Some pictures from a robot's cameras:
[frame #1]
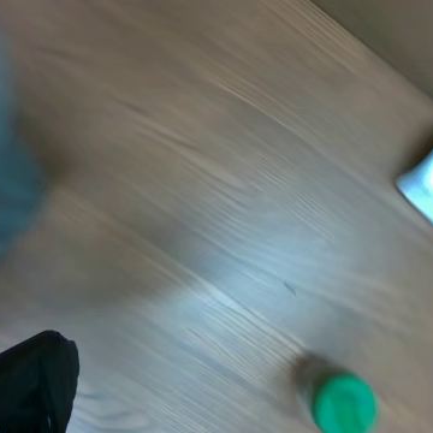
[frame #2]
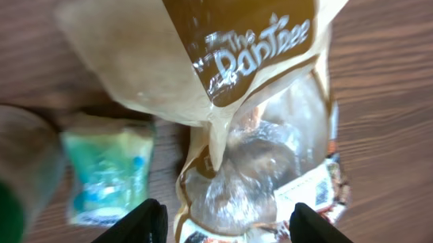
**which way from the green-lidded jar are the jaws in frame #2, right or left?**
right

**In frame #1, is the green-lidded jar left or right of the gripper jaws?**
right

